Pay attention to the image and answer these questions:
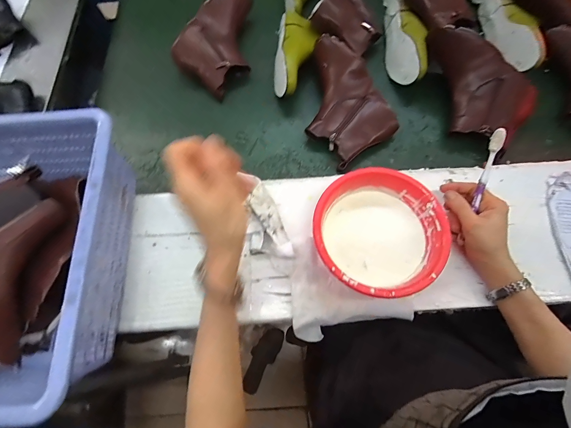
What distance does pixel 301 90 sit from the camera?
2.035ft

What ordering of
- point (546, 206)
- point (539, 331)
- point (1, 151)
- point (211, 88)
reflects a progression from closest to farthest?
1. point (539, 331)
2. point (1, 151)
3. point (546, 206)
4. point (211, 88)

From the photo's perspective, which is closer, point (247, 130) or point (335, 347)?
point (335, 347)

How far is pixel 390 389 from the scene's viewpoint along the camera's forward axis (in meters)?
0.44

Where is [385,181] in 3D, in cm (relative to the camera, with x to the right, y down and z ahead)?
(15.9, -5.3, 45.6)

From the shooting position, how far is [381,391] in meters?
0.44

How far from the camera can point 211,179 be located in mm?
289

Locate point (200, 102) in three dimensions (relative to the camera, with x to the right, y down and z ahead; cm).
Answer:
(-19.5, -25.6, 64.6)

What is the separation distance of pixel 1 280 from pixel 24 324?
0.06 m

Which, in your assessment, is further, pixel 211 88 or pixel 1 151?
pixel 211 88

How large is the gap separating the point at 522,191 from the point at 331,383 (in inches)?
18.41

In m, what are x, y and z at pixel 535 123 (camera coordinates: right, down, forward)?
(0.492, -0.180, 0.565)

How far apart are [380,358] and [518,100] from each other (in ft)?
1.83

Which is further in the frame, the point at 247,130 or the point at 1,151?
the point at 247,130

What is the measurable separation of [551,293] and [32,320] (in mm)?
753

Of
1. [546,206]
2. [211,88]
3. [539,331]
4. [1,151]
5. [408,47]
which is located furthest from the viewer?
[211,88]

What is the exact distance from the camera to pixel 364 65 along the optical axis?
1.826 feet

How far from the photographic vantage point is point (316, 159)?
22.85 inches

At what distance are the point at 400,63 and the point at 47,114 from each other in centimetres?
63.8

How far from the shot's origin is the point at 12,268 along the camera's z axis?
14.42 inches

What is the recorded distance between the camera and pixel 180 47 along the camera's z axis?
65.0 centimetres

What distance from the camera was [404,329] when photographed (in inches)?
18.88

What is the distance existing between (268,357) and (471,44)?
3.716 feet
